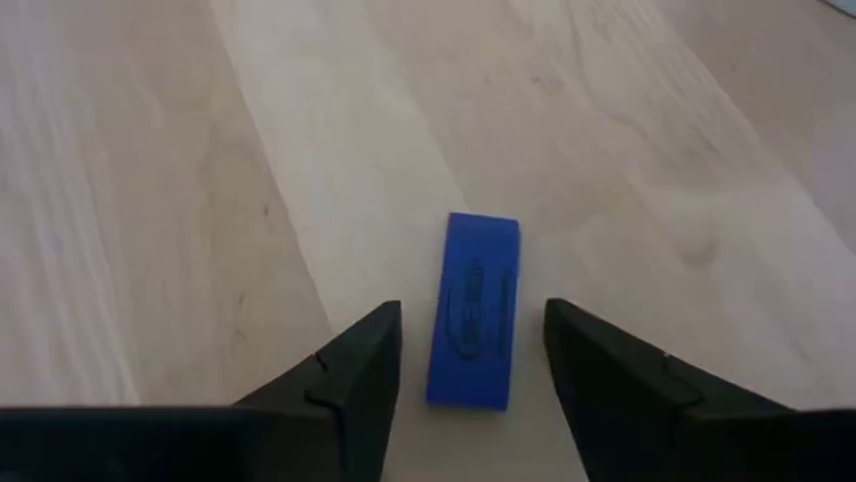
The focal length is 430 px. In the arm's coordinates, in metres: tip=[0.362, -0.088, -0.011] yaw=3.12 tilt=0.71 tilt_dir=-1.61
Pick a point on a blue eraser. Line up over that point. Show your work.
Blue eraser: at (476, 308)
Where the gripper would land: (471, 317)
Gap right in the picture ~ 0.001 m
Gap up in the picture ~ 0.001 m
Picture right, in the arm's axes = (cos(yaw), sin(yaw)) = (cos(3.12), sin(3.12)) = (-1.000, 0.022)
Picture up, in the arm's axes = (-sin(yaw), cos(yaw)) = (-0.022, -1.000)
Move = gap right * picture right + gap up * picture up = 0.001 * (-1.000, 0.022) + 0.001 * (-0.022, -1.000) = (-0.001, -0.001) m
New position = tip + move = (0.362, -0.088) + (-0.001, -0.001) = (0.361, -0.089) m
Length of the move = sqrt((-0.001)**2 + (-0.001)**2) = 0.001 m
Lined up to begin with (within 0.02 m)? 0.001 < 0.02, so yes
